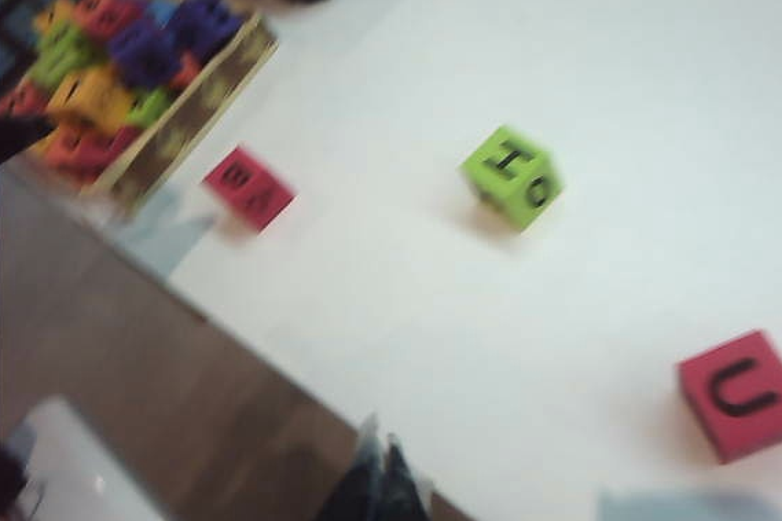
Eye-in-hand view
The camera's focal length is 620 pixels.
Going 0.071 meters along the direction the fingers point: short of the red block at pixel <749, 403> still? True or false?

True

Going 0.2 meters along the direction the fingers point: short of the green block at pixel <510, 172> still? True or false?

True

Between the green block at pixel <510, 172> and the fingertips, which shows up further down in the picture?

In the picture, the fingertips appear further down.

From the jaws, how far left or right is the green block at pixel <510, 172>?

My estimate is 0.052 meters right.

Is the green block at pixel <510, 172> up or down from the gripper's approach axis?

It's down in the gripper's frame.

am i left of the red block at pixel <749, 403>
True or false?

True

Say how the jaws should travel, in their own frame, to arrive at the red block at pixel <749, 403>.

You'd move 0.164 meters right, 0.169 meters down and 0.166 meters forward.

